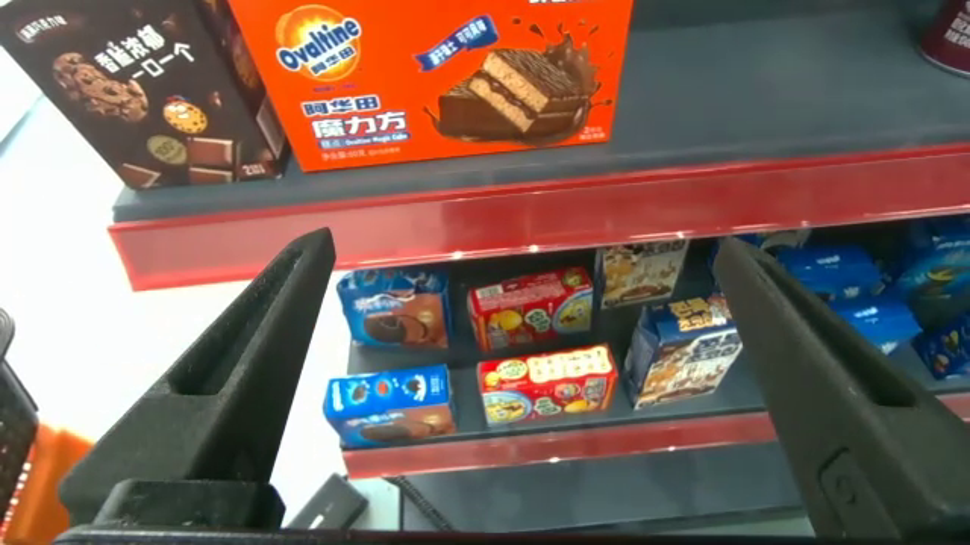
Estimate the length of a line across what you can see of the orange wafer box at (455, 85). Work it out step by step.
Actual span ≈ 16.7 cm
Edge pixels: (265, 85), (619, 85)
Span in pixels = 619 − 265 = 354 px
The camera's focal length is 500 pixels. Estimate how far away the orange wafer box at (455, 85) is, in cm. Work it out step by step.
Depth = focal length × actual span ÷ span in pixels = 500 × 16.7 ÷ 354 = 23.6 cm
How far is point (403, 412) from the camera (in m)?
0.536
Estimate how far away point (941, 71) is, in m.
0.313
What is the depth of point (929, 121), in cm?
28.1
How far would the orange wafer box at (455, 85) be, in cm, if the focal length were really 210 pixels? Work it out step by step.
Depth = focal length × actual span ÷ span in pixels = 210 × 16.7 ÷ 354 = 9.9 cm
